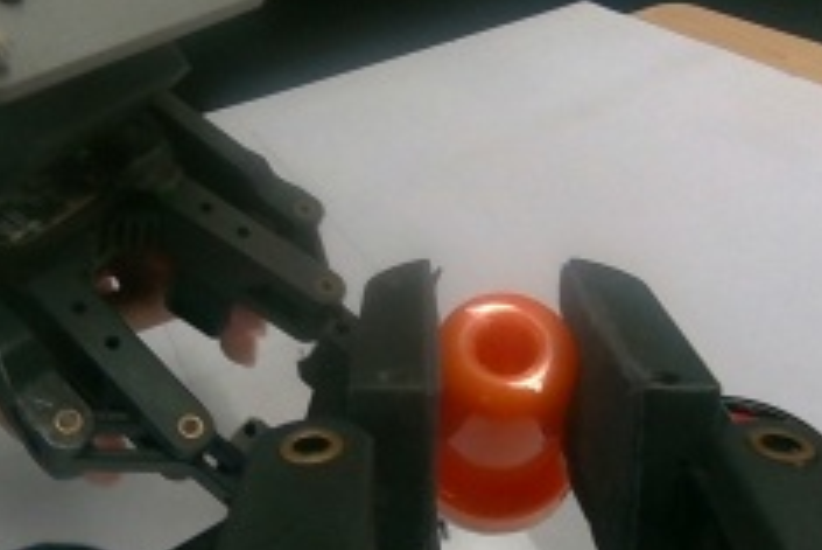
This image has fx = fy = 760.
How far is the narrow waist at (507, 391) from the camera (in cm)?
9.4
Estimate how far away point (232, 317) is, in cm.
19.8
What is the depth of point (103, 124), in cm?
14.8
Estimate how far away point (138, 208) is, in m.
0.174
